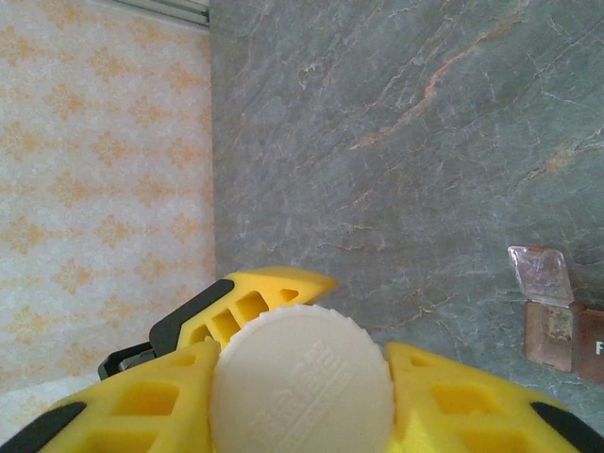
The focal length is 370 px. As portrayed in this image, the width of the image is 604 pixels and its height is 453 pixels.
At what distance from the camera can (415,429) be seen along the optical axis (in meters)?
0.06

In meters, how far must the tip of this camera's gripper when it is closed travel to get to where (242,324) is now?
0.05

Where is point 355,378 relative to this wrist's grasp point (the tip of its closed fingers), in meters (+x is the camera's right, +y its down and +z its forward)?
(0.010, -0.004, -0.019)

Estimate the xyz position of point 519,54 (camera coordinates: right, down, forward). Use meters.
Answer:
(0.140, -0.111, 0.240)

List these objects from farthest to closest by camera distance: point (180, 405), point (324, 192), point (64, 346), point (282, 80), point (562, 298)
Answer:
point (64, 346)
point (282, 80)
point (324, 192)
point (562, 298)
point (180, 405)

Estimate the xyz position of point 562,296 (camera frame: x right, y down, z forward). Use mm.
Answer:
(144, 41, 204)

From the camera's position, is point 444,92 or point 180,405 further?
point 444,92

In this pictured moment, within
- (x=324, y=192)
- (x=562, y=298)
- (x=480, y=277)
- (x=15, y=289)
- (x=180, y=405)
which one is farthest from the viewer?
(x=15, y=289)

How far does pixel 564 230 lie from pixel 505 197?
4.2 cm

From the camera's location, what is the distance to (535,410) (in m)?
0.06

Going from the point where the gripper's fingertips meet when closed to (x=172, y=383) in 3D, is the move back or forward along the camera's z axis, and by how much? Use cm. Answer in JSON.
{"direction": "back", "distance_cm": 2.3}

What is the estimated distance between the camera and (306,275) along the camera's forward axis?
141 millimetres

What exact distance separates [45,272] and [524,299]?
655 millimetres

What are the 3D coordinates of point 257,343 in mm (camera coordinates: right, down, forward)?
(-10, 25, 77)

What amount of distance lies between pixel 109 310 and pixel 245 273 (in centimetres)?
61.1

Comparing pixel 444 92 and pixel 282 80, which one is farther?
pixel 282 80

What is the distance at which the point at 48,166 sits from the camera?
0.58m

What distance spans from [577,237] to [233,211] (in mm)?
471

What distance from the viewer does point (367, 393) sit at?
0.241ft

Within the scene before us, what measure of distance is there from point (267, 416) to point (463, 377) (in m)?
0.04

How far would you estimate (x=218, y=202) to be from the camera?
2.118 feet

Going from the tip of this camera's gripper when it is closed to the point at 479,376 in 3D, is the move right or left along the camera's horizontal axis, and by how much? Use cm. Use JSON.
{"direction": "right", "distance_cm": 3.4}

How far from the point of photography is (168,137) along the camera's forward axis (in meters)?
0.69

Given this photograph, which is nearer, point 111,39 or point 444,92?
point 444,92

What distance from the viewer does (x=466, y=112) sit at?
0.27 metres

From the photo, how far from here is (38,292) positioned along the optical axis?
1.895 ft

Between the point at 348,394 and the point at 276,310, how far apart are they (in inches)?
0.88
